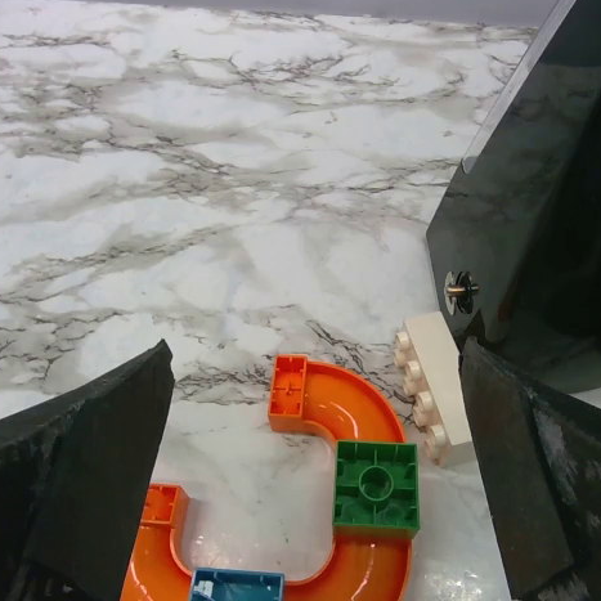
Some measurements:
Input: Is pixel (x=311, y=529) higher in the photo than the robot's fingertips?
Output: no
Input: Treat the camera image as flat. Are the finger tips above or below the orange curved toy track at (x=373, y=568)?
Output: above
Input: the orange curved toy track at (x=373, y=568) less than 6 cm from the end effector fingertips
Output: no
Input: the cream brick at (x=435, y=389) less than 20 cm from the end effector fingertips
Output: yes
